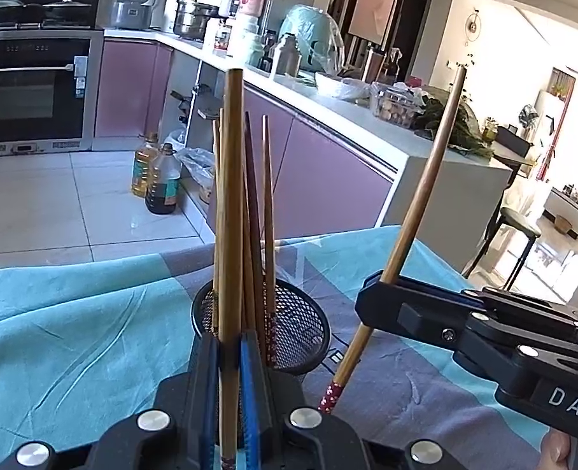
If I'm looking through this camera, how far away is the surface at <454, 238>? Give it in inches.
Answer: ~43.0 inches
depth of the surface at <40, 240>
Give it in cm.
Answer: ~139.2 centimeters
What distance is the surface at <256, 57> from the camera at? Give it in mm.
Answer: ~1431 millimeters
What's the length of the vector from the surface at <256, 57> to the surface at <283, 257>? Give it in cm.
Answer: ~121.3 centimeters
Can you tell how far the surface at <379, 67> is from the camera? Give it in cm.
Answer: ~134.8 centimeters
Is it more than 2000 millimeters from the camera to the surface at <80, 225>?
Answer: no
